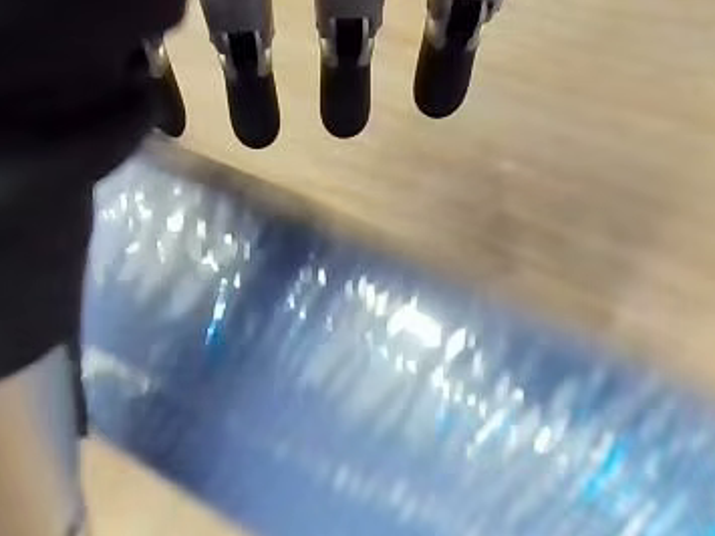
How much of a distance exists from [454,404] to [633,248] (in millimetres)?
154

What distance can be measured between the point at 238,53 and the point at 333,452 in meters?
0.094

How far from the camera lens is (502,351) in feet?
0.364

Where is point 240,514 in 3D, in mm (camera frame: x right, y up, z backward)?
(-19, -40, -98)

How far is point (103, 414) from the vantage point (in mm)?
113

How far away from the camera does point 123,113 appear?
5.2 centimetres

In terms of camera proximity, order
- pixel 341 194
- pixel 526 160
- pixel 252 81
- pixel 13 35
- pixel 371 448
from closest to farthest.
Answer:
pixel 13 35, pixel 371 448, pixel 252 81, pixel 526 160, pixel 341 194

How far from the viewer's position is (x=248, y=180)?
173 millimetres

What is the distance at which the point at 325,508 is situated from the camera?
0.331 feet

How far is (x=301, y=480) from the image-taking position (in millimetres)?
102

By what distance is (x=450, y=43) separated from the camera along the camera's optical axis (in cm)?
14.1

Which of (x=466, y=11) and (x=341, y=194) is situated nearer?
(x=466, y=11)

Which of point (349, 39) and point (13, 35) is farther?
point (349, 39)

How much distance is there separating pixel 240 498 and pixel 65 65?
0.075 m

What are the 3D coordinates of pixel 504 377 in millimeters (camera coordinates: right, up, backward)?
(25, -19, -111)

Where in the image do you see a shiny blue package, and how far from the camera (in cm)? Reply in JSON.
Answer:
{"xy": [466, 408], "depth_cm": 10.9}

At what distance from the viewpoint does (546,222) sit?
9.57 inches

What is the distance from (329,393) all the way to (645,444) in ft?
0.202
